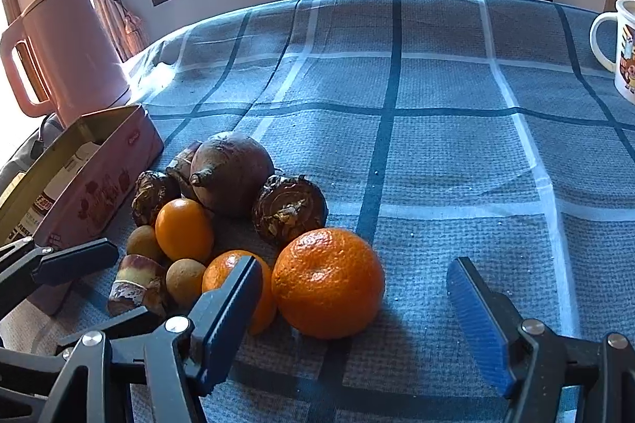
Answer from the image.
Is the big orange located at (327,277) narrow enough to fit in a gripper that opens to 2.3 cm? Reply YES or NO.
NO
The big orange located at (327,277) stays where it is. Does the tangerine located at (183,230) need to be moved left or right to reach it?
right
